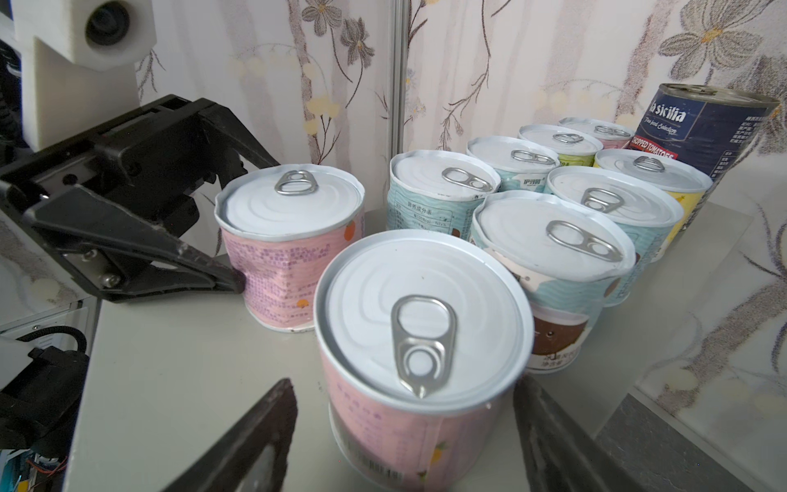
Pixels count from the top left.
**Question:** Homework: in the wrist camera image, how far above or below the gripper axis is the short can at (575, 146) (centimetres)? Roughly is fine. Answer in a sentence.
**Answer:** The gripper's vertical error to the short can at (575, 146), expressed in its own frame, is 4 centimetres up.

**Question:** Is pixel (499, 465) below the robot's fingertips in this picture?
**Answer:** Yes.

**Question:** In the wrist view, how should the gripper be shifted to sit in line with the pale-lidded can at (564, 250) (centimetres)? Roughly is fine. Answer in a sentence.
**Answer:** Before approaching the pale-lidded can at (564, 250), the arm must first move 7 centimetres right and 2 centimetres up.

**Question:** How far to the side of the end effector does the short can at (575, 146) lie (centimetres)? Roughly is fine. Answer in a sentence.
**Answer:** Measured sideways from the fingers, the position of the short can at (575, 146) is 16 centimetres right.

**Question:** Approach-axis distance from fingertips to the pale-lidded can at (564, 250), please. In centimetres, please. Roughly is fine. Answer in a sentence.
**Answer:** Projected onto the approach axis, the distance from the fingertips to the pale-lidded can at (564, 250) comes to 5 centimetres.

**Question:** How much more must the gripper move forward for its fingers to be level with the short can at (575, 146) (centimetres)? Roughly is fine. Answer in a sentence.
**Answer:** The gripper's remaining advance to be level with the short can at (575, 146) is 20 centimetres.

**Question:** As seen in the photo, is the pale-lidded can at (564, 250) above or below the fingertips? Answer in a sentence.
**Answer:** In the photo, the pale-lidded can at (564, 250) is above the fingertips.

